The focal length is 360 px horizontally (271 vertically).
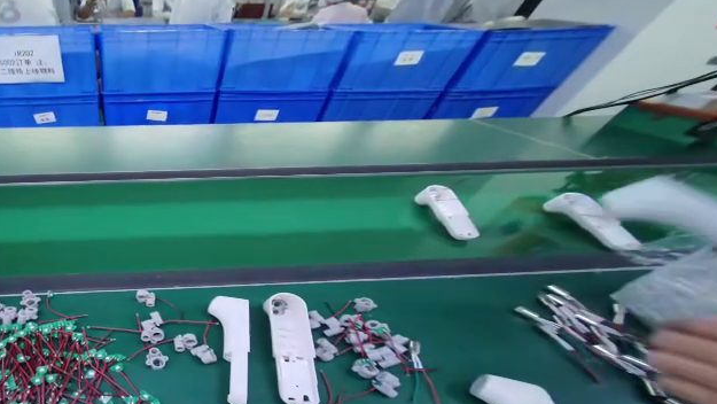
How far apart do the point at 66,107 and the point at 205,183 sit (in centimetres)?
132.5

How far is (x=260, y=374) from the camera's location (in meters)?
0.315

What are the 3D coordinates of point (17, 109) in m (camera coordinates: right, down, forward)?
(-1.331, -0.637, 1.288)

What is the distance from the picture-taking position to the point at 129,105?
1.573 metres

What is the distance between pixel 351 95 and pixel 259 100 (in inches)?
17.70

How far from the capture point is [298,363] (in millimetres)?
326

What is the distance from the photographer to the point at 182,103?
1725 millimetres

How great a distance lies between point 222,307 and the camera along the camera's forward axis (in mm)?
349

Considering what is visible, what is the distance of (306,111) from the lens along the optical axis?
2118 millimetres

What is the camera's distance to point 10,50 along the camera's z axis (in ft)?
3.782

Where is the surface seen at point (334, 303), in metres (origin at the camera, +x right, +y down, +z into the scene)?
(-0.011, 0.146, 0.450)

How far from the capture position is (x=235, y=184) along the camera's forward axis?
698 millimetres

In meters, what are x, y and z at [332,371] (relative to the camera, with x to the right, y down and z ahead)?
(-0.006, 0.200, 0.350)

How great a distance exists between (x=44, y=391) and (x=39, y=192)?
0.481 m

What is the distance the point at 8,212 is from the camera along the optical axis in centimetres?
48.6
